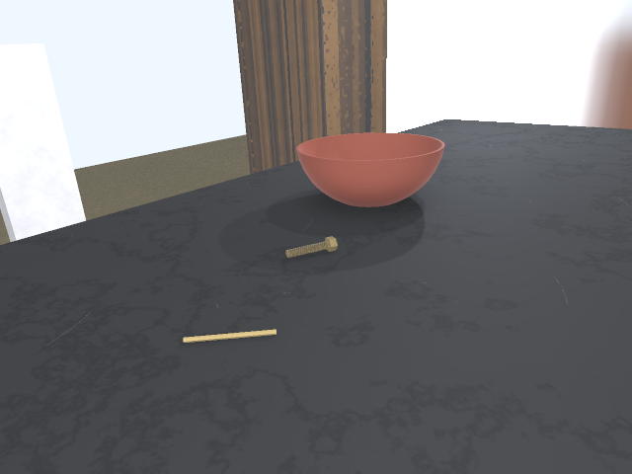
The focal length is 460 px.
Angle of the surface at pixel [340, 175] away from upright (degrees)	20
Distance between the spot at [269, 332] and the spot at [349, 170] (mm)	247
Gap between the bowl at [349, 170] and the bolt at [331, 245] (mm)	93
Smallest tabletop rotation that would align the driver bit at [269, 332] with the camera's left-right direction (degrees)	5
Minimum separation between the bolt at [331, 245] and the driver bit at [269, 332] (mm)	118
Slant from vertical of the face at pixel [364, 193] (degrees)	37
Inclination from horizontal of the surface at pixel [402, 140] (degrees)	78
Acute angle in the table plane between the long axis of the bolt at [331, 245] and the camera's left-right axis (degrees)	26
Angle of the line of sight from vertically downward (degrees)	68
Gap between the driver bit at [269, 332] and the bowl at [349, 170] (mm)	242
